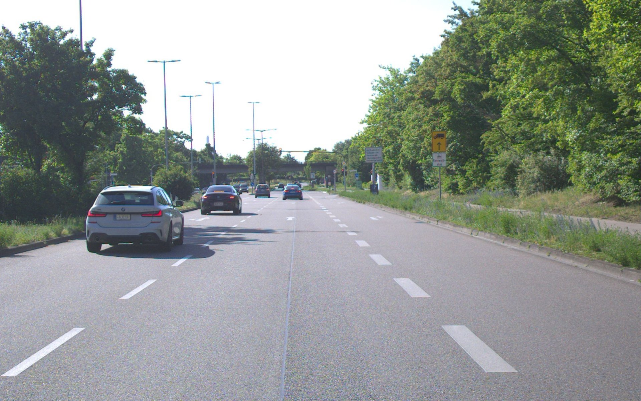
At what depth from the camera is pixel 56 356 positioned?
10146 millimetres

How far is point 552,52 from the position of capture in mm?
38983

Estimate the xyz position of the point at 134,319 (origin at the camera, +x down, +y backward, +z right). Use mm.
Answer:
(1387, -12933, -2079)

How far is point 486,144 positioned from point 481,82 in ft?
11.7

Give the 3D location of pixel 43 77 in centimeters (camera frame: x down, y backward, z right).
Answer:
(-378, -3647, -877)

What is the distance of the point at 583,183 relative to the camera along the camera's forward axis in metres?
40.9

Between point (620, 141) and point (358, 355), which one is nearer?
point (358, 355)

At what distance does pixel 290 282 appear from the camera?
58.4 ft

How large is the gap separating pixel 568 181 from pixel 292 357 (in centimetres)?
4070

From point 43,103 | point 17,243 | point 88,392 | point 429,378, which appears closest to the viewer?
point 88,392

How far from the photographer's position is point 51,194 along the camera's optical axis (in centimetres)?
3571

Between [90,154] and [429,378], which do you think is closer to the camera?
[429,378]

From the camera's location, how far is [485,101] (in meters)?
64.3

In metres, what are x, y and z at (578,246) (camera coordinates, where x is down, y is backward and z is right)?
(0.96, -22.32, 5.06)

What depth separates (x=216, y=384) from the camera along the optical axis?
870 cm

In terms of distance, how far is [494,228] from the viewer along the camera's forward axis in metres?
31.5

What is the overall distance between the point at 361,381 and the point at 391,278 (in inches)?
376

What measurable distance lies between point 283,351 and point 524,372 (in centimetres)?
233

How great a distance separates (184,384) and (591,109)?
35.7 meters

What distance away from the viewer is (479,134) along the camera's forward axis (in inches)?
2555

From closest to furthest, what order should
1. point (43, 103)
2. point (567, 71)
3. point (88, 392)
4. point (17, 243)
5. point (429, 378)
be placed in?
point (88, 392), point (429, 378), point (17, 243), point (43, 103), point (567, 71)

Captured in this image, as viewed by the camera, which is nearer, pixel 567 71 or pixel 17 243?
pixel 17 243

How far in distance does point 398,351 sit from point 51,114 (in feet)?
89.4
